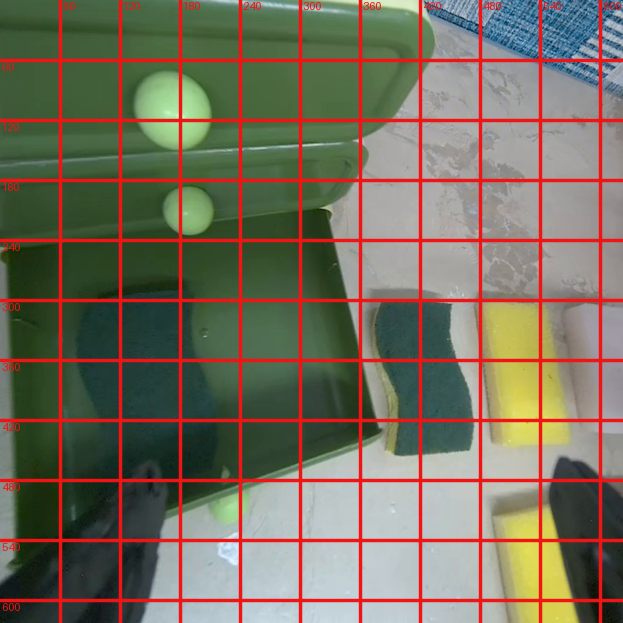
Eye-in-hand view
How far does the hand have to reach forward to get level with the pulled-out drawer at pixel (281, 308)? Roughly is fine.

199 mm.

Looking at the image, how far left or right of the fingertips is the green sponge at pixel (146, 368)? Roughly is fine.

Left: 141 mm.

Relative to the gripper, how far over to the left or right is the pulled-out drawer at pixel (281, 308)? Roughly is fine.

Left: 65 mm.

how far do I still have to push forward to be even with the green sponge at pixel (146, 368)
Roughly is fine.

138 mm.

